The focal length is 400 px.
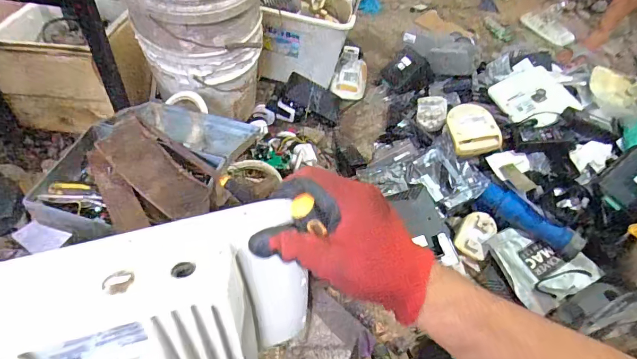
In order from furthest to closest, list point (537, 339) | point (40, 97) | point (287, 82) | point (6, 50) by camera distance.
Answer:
point (287, 82) → point (40, 97) → point (6, 50) → point (537, 339)

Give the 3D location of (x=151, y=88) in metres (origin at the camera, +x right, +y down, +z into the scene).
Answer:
(-0.484, -0.262, 1.155)

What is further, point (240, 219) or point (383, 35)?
point (383, 35)

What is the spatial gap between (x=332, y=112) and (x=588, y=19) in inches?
51.73

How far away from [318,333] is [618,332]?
75.9 cm

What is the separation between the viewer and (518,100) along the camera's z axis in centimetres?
108.4

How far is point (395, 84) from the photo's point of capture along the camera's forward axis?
132.4 centimetres

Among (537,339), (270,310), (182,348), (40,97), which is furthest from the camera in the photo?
(40,97)

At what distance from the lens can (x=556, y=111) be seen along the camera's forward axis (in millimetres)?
1032

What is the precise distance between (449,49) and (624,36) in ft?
2.832

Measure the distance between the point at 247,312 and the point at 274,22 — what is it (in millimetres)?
975

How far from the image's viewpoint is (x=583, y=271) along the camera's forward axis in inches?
34.69

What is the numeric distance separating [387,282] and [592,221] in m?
0.870

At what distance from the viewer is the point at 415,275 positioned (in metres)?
0.294

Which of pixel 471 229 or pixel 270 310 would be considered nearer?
pixel 270 310

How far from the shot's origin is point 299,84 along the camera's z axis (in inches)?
48.97

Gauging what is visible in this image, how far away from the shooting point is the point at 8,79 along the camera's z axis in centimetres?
95.7

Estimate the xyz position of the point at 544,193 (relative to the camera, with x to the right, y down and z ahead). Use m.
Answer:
(0.550, 0.034, 0.973)

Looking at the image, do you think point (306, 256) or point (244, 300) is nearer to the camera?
point (306, 256)

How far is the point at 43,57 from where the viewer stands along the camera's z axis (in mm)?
919

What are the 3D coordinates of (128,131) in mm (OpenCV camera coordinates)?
(-271, -68, 570)

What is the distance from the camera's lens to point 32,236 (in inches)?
36.59

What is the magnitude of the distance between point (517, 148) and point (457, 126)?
6.78 inches
